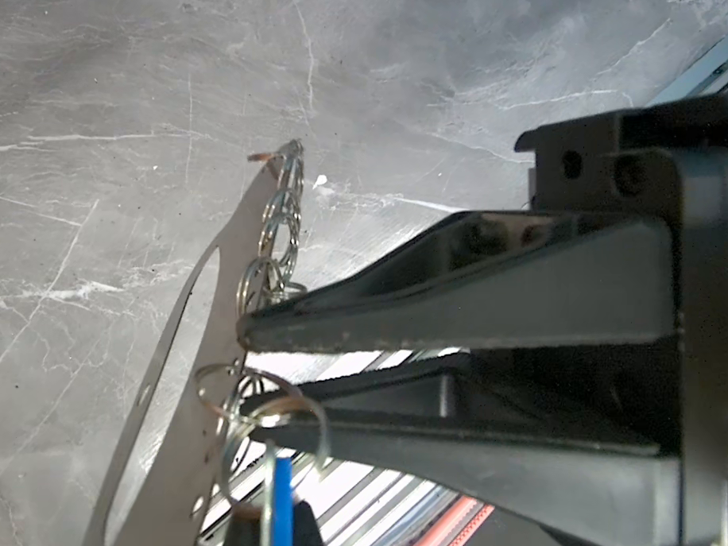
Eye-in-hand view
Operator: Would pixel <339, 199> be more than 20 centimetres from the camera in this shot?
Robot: Yes.
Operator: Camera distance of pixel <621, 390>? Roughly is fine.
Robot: 13 centimetres.
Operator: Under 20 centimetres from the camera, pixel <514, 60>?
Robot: No.
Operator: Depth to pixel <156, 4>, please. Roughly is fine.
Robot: 35 centimetres.
